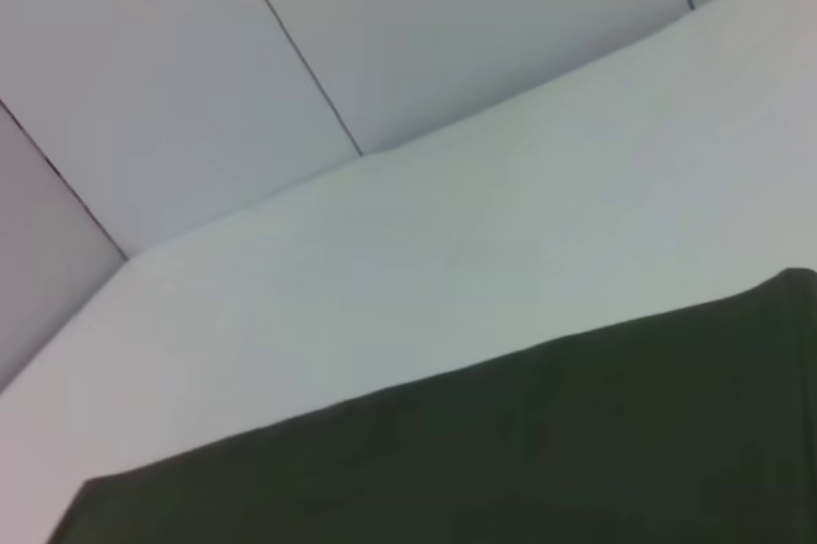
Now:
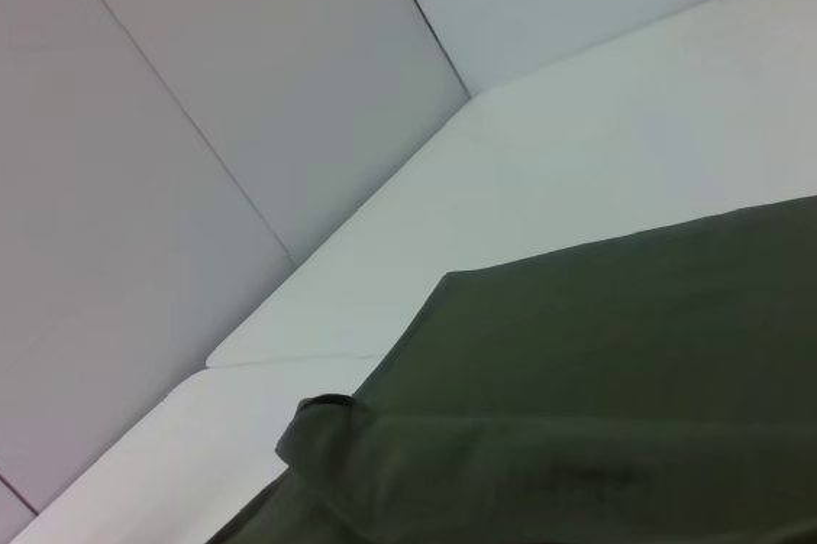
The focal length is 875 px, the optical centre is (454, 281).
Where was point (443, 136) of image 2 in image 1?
[95, 306]
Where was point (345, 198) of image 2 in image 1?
out of view
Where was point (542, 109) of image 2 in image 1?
[198, 273]
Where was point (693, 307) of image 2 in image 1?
[335, 508]
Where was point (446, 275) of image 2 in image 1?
[87, 481]
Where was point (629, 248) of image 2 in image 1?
[277, 438]
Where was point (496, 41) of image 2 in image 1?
[146, 202]
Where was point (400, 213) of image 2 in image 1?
[40, 404]
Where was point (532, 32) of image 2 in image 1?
[184, 192]
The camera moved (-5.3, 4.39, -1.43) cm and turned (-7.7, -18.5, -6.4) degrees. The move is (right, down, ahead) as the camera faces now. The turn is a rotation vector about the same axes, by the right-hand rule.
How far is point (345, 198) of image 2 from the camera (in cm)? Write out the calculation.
Same point in image 1: out of view, so can't triangulate
Depth by eye ≈ 112.9 cm
